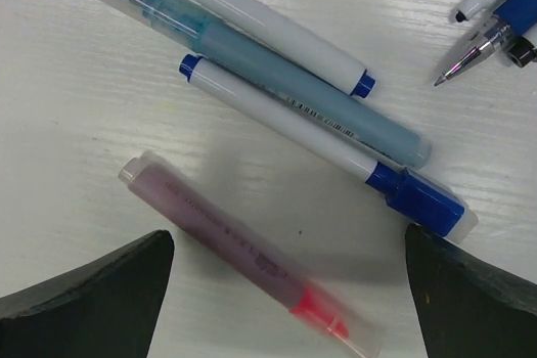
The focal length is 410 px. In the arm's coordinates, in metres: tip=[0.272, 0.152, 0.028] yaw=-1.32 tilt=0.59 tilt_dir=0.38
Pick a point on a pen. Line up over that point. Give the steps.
Pen: pixel (412, 194)
Spot straight below the gripper: (288, 232)
Offset right in the image ≈ 0.043 m
Offset up in the image ≈ 0.019 m
Image right, in the arm's axes = (cos(yaw), sin(yaw)) = (cos(-1.32), sin(-1.32)) = (0.248, -0.969)
Image up, in the arm's axes = (-sin(yaw), cos(yaw)) = (0.969, 0.248)
Move = offset right × image right + offset up × image up = 0.043 × (0.248, -0.969) + 0.019 × (0.969, 0.248) = (0.029, -0.037) m
Goal = tip + move = (0.272, 0.152) + (0.029, -0.037) = (0.301, 0.115) m
Length of the move = √(0.029² + (-0.037)²) = 0.047 m
Already lined up (within 0.02 m)? 0.047 ≥ 0.02, so no
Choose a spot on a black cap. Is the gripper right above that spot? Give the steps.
Black cap: pixel (523, 53)
Spot straight below the gripper: (288, 232)
Offset right in the image ≈ 0.073 m
Offset up in the image ≈ 0.064 m
Image right, in the arm's axes = (cos(yaw), sin(yaw)) = (cos(-1.32), sin(-1.32)) = (0.248, -0.969)
Image up, in the arm's axes = (-sin(yaw), cos(yaw)) = (0.969, 0.248)
Move = offset right × image right + offset up × image up = 0.073 × (0.248, -0.969) + 0.064 × (0.969, 0.248) = (0.080, -0.055) m
Goal = tip + move = (0.272, 0.152) + (0.080, -0.055) = (0.352, 0.097) m
Length of the move = √(0.080² + (-0.055)²) = 0.097 m
Lined up (within 0.02 m)? 0.097 ≥ 0.02, so no
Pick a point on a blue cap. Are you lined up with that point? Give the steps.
Blue cap: pixel (366, 84)
Spot straight below the gripper: (288, 232)
Offset right in the image ≈ 0.027 m
Offset up in the image ≈ 0.055 m
Image right, in the arm's axes = (cos(yaw), sin(yaw)) = (cos(-1.32), sin(-1.32)) = (0.248, -0.969)
Image up, in the arm's axes = (-sin(yaw), cos(yaw)) = (0.969, 0.248)
Move = offset right × image right + offset up × image up = 0.027 × (0.248, -0.969) + 0.055 × (0.969, 0.248) = (0.060, -0.013) m
Goal = tip + move = (0.272, 0.152) + (0.060, -0.013) = (0.332, 0.139) m
Length of the move = √(0.060² + (-0.013)²) = 0.061 m
Lined up (within 0.02 m)? 0.061 ≥ 0.02, so no
